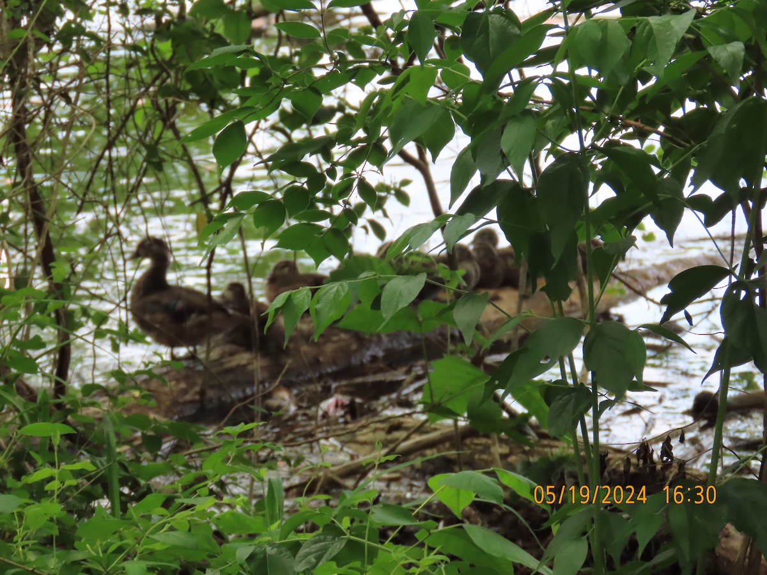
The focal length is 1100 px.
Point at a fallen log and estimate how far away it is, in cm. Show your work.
Position in the image: (350, 355)
Edge pixels: (134, 406), (714, 258)
Apparent size = √((714 − 134)² + (406 − 258)²) = 599 px
Physical size ≈ 175.0 cm
Distance = focal length × physical size / apparent size = 1100 × 175.0 / 599 = 321.4 cm
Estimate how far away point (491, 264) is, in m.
3.600
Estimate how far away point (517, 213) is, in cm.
148.4
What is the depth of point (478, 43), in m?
1.396
